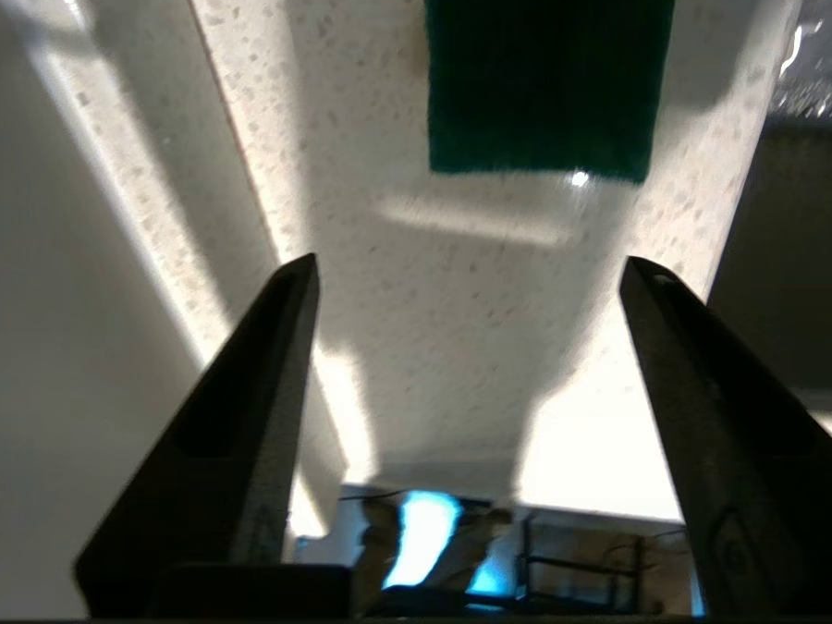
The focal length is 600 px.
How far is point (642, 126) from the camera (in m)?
0.14
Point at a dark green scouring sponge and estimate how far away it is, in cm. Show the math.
Pixel: (550, 26)
Edge pixels: (429, 70), (662, 70)
Span in pixels = 662 − 429 = 233 px
Actual span ≈ 5.3 cm
Depth = focal length × actual span / span in pixels = 600 × 5.3 / 233 = 13.6 cm
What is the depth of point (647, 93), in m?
0.14
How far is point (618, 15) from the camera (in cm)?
12.8
